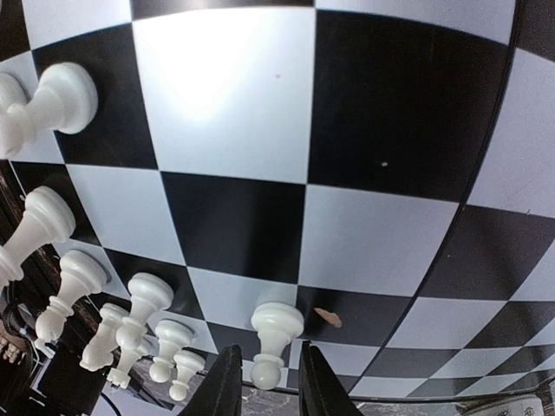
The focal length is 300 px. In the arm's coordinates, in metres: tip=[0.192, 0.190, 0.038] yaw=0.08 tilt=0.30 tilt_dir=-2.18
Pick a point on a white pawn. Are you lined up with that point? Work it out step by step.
White pawn: at (278, 322)
Spot straight below the gripper: (274, 340)
Gap right in the image ~ 0.002 m
Gap up in the image ~ 0.024 m
Image right, in the arm's axes = (cos(yaw), sin(yaw)) = (cos(0.08), sin(0.08)) = (0.997, 0.080)
Image up, in the arm's axes = (-sin(yaw), cos(yaw)) = (-0.080, 0.997)
Move = gap right * image right + gap up * image up = 0.002 * (0.997, 0.080) + 0.024 * (-0.080, 0.997) = (0.000, 0.024) m
Goal = tip + move = (0.192, 0.190) + (0.000, 0.024) = (0.192, 0.214) m
Distance to move = sqrt(0.000**2 + 0.024**2) = 0.024 m
Lined up (within 0.02 m)? 0.024 >= 0.02, so no
